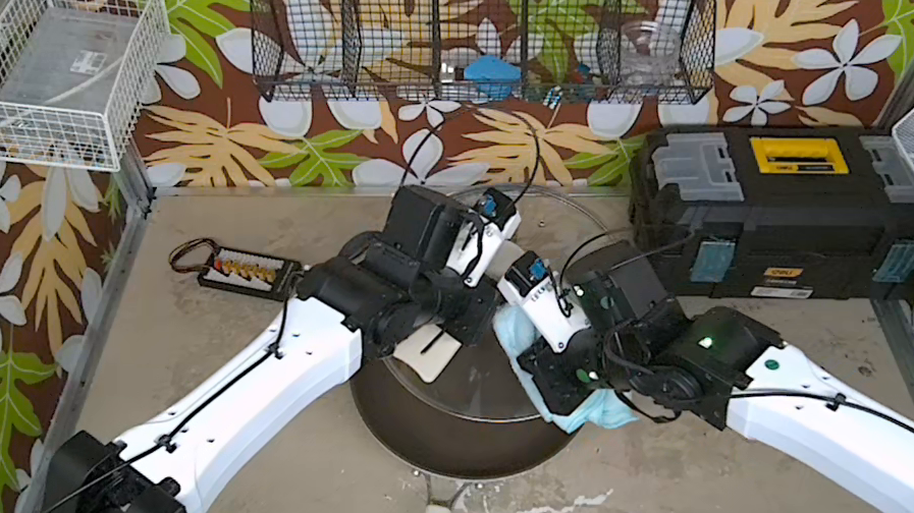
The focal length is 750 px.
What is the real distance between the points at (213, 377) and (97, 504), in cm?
10.6
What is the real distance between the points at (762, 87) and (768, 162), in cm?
15.1
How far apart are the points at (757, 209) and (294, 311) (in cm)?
65.7
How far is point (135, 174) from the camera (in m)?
1.210
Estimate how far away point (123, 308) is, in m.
1.094
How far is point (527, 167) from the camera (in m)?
1.242
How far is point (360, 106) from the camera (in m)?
1.147
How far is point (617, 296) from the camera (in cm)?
59.3
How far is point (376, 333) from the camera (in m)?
0.584
